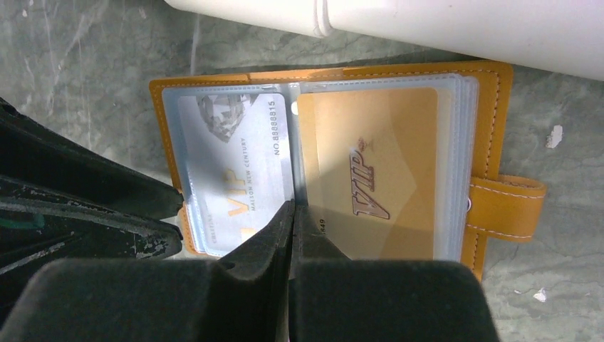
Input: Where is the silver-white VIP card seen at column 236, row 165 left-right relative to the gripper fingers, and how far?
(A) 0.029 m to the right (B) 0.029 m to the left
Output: (B)
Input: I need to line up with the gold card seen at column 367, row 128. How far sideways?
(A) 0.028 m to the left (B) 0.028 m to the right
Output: (B)
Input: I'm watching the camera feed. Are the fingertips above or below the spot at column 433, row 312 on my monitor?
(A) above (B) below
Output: (A)
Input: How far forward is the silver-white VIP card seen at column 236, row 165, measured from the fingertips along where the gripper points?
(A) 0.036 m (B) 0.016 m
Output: (B)
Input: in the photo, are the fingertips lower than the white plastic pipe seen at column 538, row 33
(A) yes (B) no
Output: (A)
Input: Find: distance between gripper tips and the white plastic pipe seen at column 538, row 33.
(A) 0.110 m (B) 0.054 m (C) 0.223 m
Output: (A)
